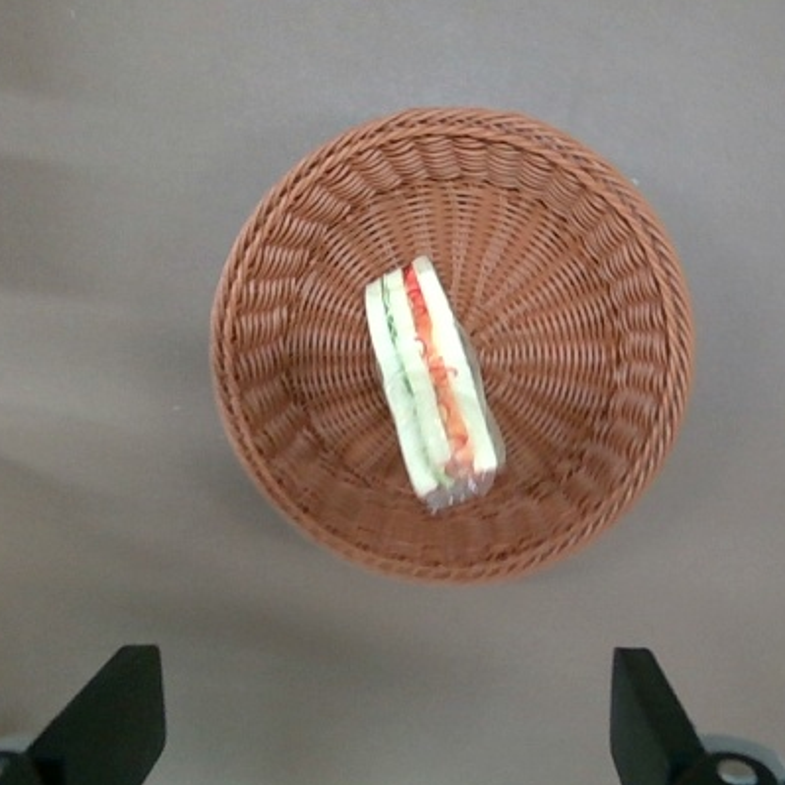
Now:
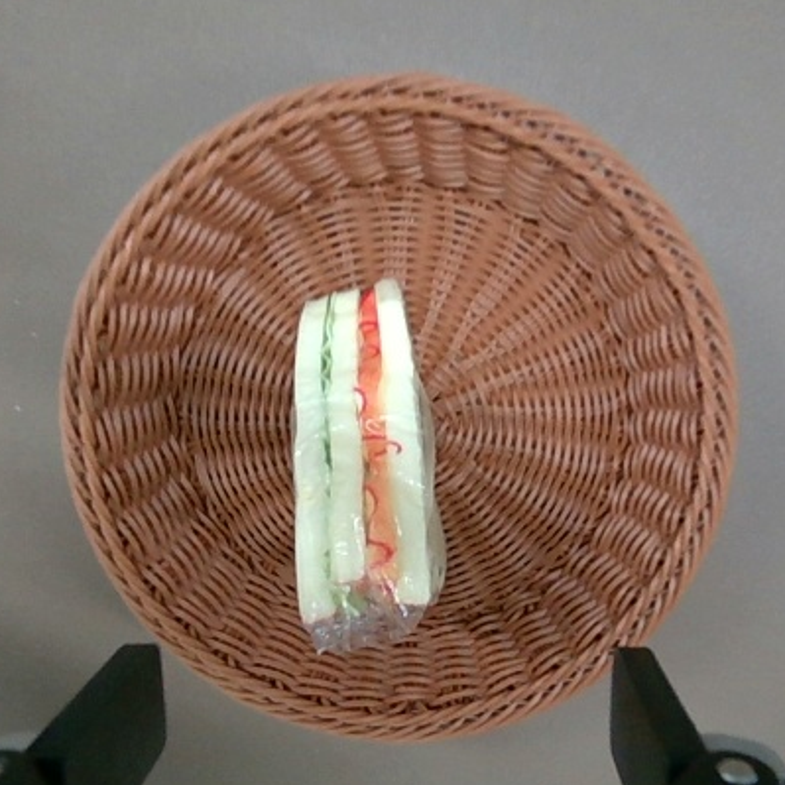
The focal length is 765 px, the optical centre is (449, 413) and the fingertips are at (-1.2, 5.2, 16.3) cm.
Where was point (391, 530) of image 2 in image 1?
[462, 425]
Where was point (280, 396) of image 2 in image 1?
[361, 356]
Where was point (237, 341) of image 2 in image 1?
[321, 324]
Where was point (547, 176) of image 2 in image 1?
[517, 157]
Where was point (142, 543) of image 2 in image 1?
[291, 480]
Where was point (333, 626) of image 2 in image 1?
[439, 494]
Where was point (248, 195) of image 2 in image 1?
[309, 220]
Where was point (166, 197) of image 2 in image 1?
[257, 236]
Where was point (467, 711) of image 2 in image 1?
[541, 549]
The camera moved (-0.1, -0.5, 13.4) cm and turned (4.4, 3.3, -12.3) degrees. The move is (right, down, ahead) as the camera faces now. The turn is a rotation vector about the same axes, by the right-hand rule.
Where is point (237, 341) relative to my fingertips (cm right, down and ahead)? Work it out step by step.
In image 1: (321, 324)
Lens distortion: small
Corrected for the turn = (321, 324) rotated by (-4.4, -3.3, 12.3) degrees = (292, 352)
Parallax in x = 292 − 237 = 55 px
Pixels from centre = 292 − 449 = -157 px
Depth = (focal length × move right − pixels from centre × move ahead) / parallax = (765 × (-0.1) − (-157) × 13.4) / 55 = (-76.5 − (-2103.8)) / 55 = 2027.3 / 55 = 36.9 cm
Right of the camera = (x − centre x) × depth / focal length = (237 − 449) × 36.9 / 765 = -10.2 cm
Down from the camera = (y − centre y) × depth / focal length = (341 − 413) × 36.9 / 765 = -3.5 cm
Offset = (right, down, depth) − fingertips = (-10.2, -3.5, 36.9) − (-1.2, 5.2, 16.3) = (-9.0, -8.7, 20.6) cm
Between the fingers? no
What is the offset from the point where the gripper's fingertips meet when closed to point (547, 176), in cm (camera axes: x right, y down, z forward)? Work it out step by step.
In image 1: (517, 157)
Lens distortion: small
Corrected for the turn = (517, 157) rotated by (-4.4, -3.3, 12.3) degrees = (517, 237)
Parallax in y = 237 − 176 = 61 px
Pixels from centre = 237 − 413 = -176 px
Depth = (focal length × move down − pixels from centre × move ahead) / parallax = (765 × (-0.5) − (-176) × 13.4) / 61 = (-382.5 − (-2358.4)) / 61 = 1975.9 / 61 = 32.4 cm
Right of the camera = (x − centre x) × depth / focal length = (547 − 449) × 32.4 / 765 = 4.2 cm
Down from the camera = (y − centre y) × depth / focal length = (176 − 413) × 32.4 / 765 = -10.0 cm
Offset = (right, down, depth) − fingertips = (4.2, -10.0, 32.4) − (-1.2, 5.2, 16.3) = (5.4, -15.2, 16.1) cm
Between the fingers? no
